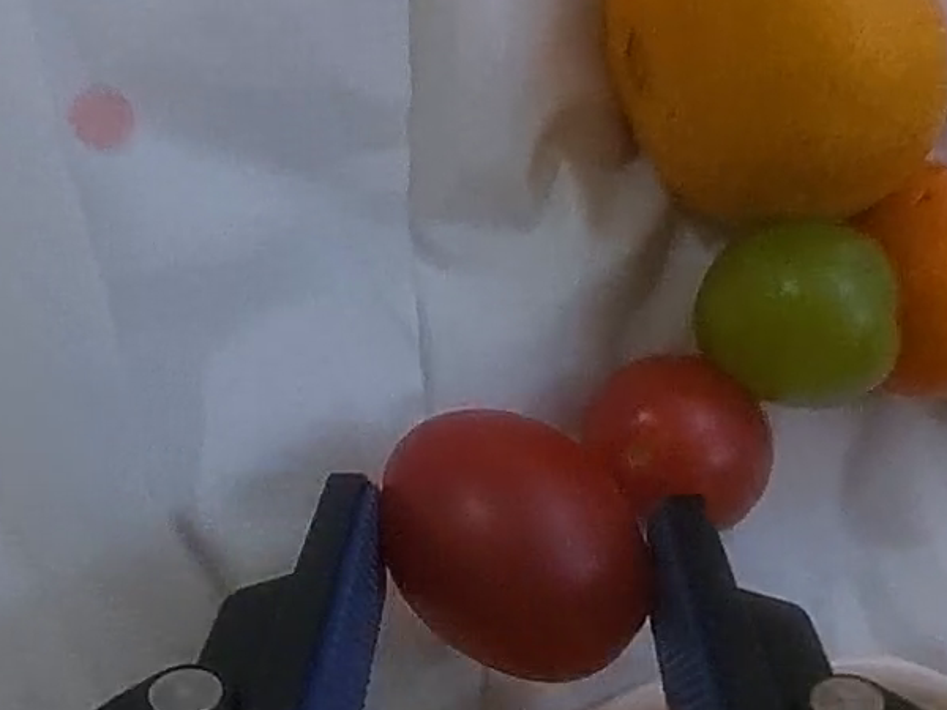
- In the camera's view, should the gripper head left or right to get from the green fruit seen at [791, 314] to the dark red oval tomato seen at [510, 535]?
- Left
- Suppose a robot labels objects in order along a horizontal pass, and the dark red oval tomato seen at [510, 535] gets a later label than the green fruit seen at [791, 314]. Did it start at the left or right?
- Right
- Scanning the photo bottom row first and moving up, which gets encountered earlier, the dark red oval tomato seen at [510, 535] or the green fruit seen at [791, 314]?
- The dark red oval tomato
